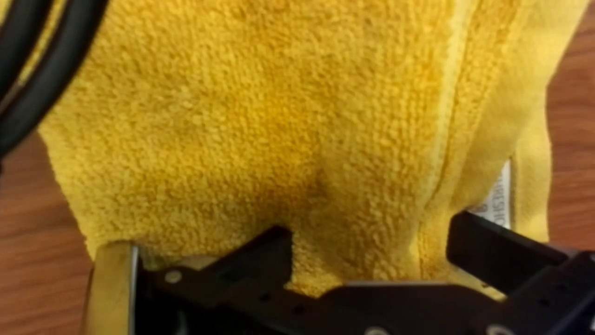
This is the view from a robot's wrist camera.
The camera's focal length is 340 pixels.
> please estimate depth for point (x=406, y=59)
98 mm
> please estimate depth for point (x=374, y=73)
100 mm
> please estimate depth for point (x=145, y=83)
101 mm
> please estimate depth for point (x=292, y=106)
111 mm
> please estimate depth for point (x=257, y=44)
104 mm
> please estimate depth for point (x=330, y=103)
108 mm
